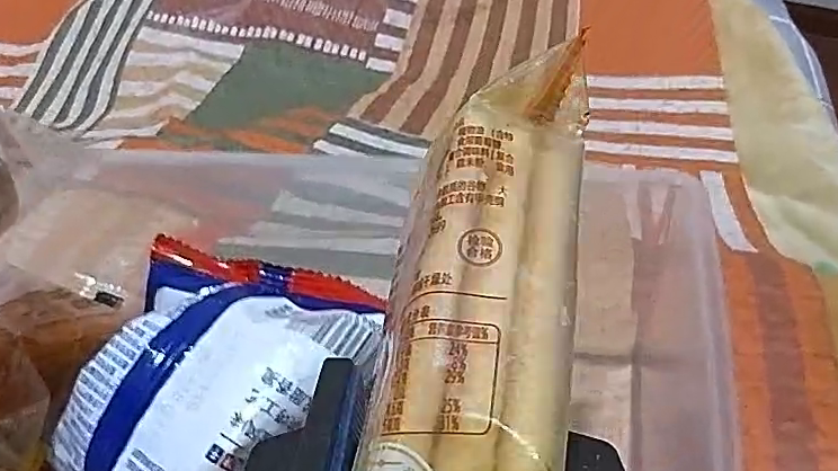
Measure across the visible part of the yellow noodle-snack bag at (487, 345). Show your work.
Real size ≈ 2.6 cm
Edge pixels: (387, 336), (571, 353)
Size in the image = √((571 - 387)² + (353 - 336)²) = 185 px
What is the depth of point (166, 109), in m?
0.422
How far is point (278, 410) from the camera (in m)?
0.148
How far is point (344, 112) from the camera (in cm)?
41.3
